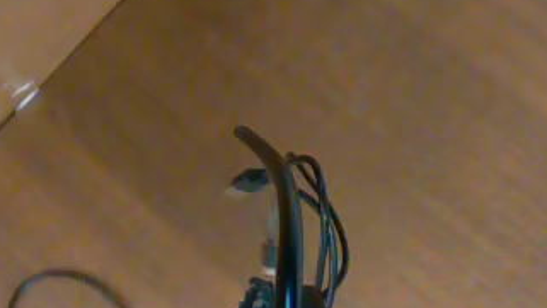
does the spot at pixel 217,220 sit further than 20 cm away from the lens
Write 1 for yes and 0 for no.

1

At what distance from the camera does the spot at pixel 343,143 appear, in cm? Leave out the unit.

47.0

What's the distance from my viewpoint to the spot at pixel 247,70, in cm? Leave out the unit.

48.9

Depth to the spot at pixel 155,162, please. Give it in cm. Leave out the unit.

47.7

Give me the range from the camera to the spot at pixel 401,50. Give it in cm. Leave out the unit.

48.4

